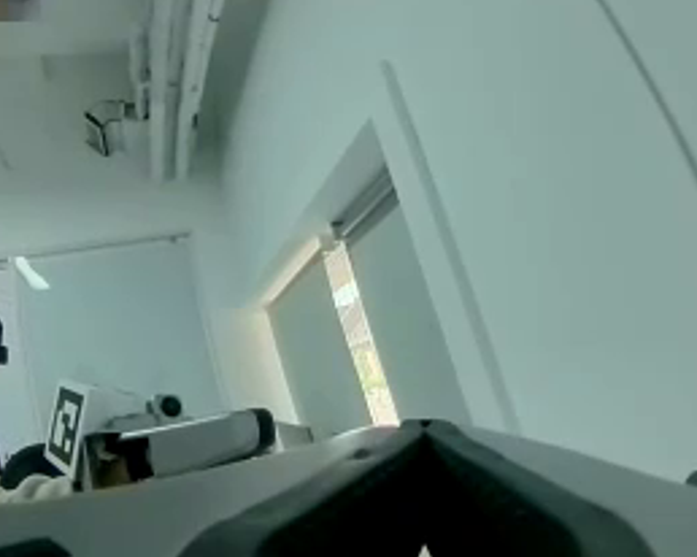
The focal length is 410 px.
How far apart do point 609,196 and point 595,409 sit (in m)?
0.330

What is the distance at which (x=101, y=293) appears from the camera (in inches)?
101.91

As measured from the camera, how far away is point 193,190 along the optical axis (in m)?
2.908

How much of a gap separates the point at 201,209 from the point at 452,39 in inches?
100.39

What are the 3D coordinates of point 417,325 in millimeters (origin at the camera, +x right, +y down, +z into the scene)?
(227, 161, 1360)

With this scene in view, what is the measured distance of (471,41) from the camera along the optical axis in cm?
64.1

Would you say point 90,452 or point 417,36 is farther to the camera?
point 417,36

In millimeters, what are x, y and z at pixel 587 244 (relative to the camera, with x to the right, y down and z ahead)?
(339, -42, 517)

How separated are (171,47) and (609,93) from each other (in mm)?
2068

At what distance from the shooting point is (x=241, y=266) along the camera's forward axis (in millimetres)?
2693

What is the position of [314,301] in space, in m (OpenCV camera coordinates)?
(-0.166, 0.113, 2.030)

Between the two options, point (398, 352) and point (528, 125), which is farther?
point (398, 352)

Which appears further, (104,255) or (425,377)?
(104,255)

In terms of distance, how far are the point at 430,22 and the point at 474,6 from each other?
5.20 inches

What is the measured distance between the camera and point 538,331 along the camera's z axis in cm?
63.4

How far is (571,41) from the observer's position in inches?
18.24

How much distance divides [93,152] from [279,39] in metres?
1.899

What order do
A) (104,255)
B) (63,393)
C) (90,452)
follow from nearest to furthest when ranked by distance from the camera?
(90,452)
(63,393)
(104,255)

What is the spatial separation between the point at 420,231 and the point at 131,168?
2.657 meters

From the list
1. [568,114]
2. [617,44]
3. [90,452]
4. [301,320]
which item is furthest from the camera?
[301,320]

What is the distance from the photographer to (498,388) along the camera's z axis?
0.734 m

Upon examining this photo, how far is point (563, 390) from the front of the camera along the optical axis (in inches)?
23.82

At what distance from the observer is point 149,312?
267.6 cm
